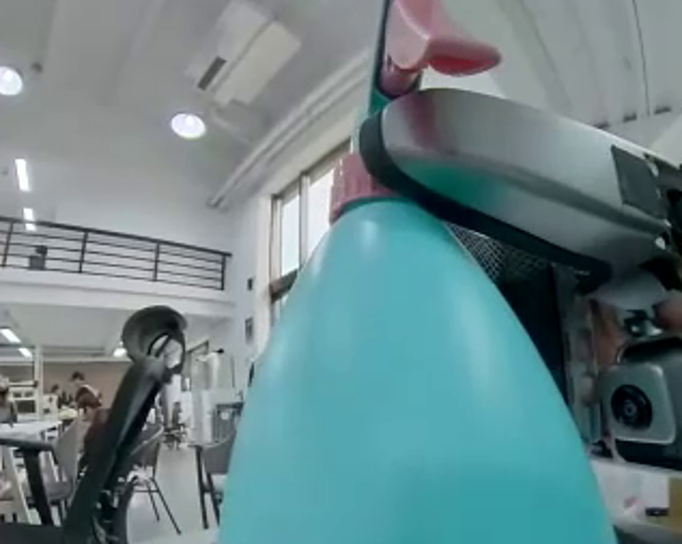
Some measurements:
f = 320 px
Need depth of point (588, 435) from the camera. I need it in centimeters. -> The depth is 9.3 centimeters.
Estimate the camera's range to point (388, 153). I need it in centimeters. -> About 8.2 centimeters.
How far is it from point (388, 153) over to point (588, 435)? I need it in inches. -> roughly 5.0 inches
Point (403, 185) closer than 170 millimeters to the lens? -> yes
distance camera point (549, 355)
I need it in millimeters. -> That's 106 millimeters.
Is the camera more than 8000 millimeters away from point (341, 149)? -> no
